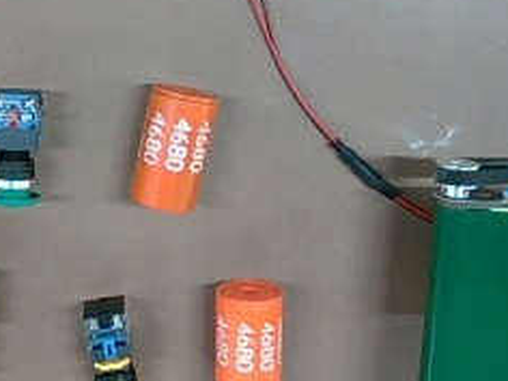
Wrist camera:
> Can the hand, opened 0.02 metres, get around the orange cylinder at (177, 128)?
no
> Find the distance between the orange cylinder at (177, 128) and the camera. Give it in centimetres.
around 54 centimetres
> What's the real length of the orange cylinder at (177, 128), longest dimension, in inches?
around 3 inches
